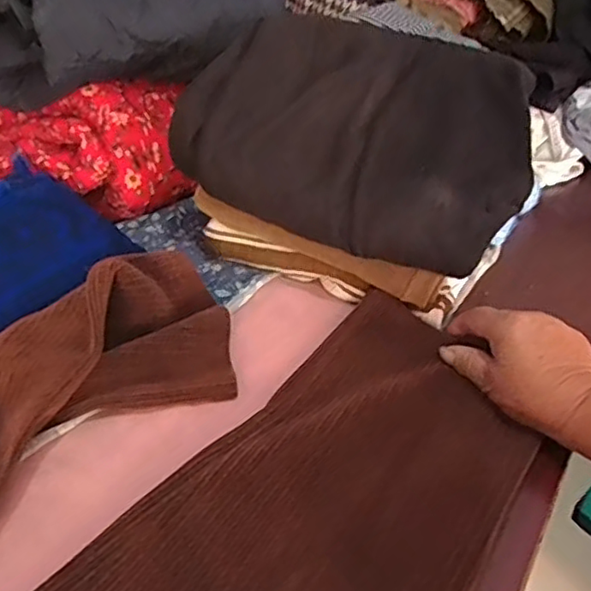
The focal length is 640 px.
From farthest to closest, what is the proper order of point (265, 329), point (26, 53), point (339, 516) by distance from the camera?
point (26, 53) > point (265, 329) > point (339, 516)

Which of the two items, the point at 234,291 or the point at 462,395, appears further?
the point at 234,291

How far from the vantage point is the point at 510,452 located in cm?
42.7

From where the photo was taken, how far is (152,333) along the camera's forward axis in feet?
1.554

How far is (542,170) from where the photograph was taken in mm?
778

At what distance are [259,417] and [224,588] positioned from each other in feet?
0.373

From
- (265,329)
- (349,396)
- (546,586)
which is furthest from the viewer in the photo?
(546,586)

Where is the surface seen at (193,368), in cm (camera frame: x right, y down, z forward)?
(-7.6, 5.4, 46.9)

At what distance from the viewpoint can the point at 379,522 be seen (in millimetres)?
378

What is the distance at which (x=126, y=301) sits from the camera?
0.477m

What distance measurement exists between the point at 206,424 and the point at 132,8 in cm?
39.6

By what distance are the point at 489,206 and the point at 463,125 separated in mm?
74

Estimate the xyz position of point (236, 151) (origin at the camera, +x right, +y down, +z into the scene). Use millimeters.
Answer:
(-47, -114, 509)

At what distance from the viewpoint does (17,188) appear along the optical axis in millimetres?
591

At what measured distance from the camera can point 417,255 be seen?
477 millimetres

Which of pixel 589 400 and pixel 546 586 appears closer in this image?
pixel 589 400

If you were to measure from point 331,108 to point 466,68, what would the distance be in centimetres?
12.1

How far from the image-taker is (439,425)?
1.451ft

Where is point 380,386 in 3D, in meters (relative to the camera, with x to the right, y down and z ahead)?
(0.062, 0.066, 0.467)

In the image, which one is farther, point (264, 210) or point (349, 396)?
point (264, 210)

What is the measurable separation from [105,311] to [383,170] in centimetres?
23.0

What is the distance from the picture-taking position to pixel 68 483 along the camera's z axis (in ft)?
1.312

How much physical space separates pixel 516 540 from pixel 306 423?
0.144 metres
